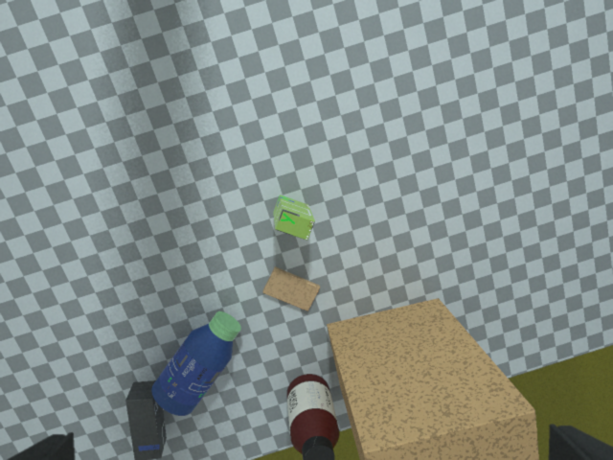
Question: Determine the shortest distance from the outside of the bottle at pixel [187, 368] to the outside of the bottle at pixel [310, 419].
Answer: 8.0 centimetres.

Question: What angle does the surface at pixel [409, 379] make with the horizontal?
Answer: 90°.

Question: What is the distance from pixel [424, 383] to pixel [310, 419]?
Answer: 13.2 centimetres.

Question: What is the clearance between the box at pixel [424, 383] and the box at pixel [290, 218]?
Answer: 12.0 centimetres.

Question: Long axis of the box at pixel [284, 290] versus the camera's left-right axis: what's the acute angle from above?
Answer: 26°.

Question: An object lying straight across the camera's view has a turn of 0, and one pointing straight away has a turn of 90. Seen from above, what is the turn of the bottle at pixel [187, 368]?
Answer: 54°.

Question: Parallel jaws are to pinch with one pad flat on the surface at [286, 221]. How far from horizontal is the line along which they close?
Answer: 90°.

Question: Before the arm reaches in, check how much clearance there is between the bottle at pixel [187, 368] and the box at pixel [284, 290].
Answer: 3.9 centimetres.

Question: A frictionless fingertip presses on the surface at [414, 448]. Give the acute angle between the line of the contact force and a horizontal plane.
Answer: 90°.

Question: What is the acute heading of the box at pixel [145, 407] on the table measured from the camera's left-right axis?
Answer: 89°.

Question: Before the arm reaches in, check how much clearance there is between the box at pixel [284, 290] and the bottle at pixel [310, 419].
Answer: 8.0 centimetres.

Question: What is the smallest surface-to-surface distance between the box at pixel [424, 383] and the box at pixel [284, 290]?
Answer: 2.9 centimetres.

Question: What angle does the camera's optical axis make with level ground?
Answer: 73°.

